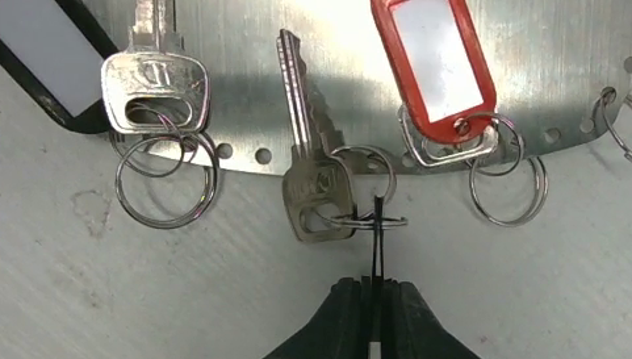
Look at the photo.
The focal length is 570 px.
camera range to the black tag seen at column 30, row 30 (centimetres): 13.8
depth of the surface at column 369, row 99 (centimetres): 15.0
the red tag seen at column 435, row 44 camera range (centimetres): 14.3
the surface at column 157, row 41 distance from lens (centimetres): 14.9
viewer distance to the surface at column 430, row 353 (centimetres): 9.0
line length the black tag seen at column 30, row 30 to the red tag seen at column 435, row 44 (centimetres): 9.4
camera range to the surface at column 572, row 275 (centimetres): 15.7
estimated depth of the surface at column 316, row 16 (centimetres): 15.0
